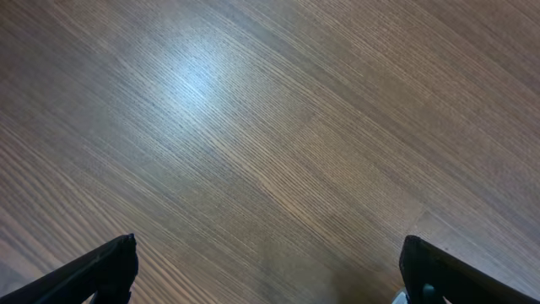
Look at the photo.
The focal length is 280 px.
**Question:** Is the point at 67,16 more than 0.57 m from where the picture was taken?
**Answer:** nope

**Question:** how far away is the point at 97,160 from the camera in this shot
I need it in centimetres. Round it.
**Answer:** 29 cm

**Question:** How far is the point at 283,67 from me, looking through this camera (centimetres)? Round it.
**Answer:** 31 cm

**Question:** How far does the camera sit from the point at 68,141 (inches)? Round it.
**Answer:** 12 in

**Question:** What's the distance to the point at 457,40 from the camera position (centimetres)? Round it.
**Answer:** 32 cm

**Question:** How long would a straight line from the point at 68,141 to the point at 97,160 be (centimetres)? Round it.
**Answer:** 4 cm

